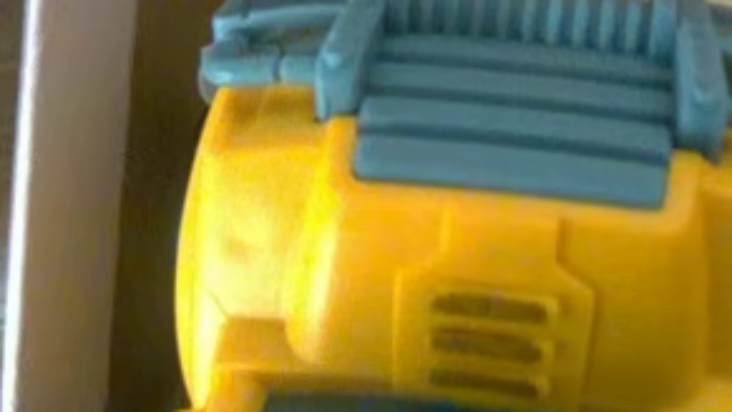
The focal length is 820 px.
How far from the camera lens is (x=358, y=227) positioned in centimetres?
6.3

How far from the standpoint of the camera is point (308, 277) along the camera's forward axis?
0.066m

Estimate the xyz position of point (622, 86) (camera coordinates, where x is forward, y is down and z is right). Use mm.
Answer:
(68, -10, 22)

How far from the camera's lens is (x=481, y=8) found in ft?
0.246

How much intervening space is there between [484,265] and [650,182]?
14mm

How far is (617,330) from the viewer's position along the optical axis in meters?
0.063

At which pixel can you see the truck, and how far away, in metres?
(514, 335), 0.064 metres

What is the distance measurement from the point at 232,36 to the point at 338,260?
0.029 meters

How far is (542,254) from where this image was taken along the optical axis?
0.201ft

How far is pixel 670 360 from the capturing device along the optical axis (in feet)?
0.208

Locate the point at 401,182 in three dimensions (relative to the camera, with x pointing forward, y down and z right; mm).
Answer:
(63, -2, 3)

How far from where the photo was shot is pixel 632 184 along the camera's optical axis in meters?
0.061

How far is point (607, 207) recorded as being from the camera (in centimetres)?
6.1
